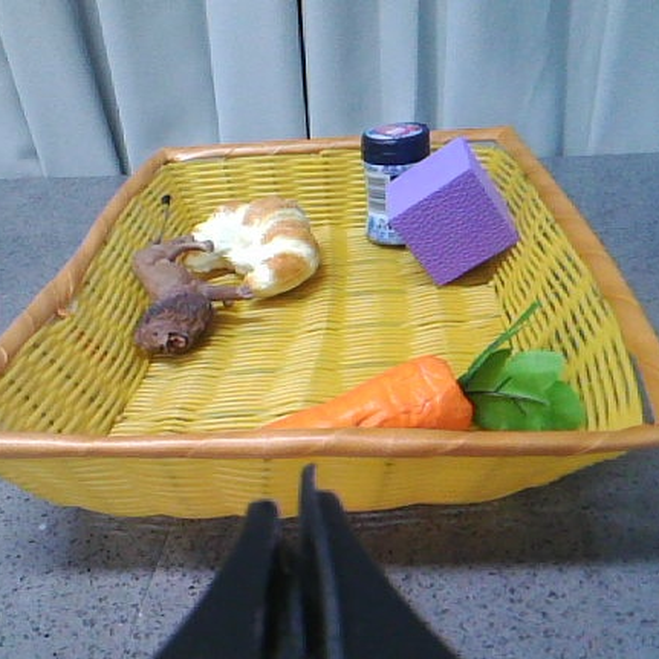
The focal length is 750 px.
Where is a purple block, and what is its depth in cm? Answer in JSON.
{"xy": [447, 210], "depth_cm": 46.2}
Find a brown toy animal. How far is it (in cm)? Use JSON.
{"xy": [179, 317], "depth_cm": 44.1}
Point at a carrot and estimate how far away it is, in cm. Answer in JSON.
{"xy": [416, 393], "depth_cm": 32.6}
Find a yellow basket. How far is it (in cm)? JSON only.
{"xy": [288, 344], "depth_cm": 45.5}
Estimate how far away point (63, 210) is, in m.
0.707
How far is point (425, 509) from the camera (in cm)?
34.3
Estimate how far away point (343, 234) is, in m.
0.583
